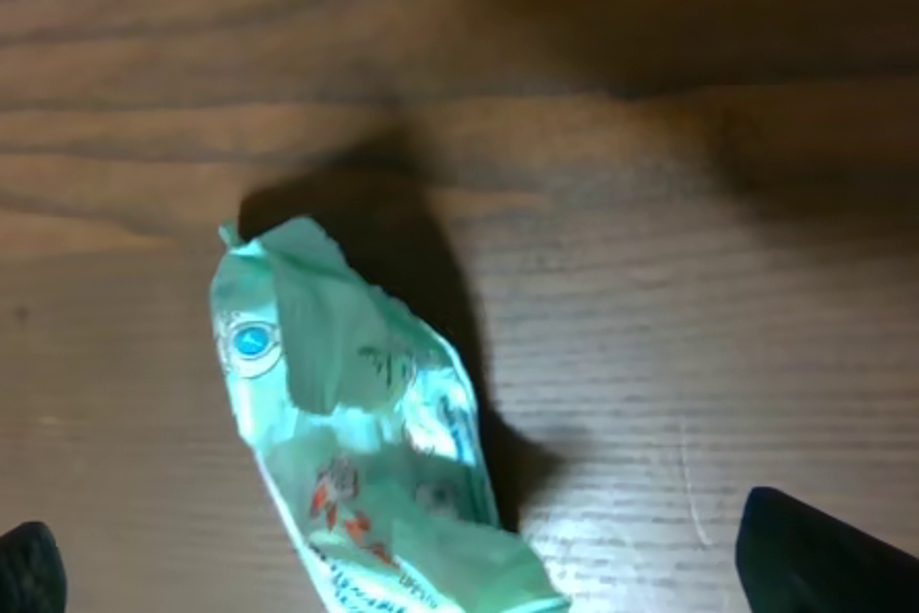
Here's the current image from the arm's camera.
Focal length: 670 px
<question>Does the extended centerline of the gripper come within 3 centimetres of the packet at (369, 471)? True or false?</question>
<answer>True.</answer>
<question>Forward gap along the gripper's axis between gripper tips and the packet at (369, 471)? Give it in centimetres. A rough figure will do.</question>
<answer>Roughly 5 centimetres.</answer>
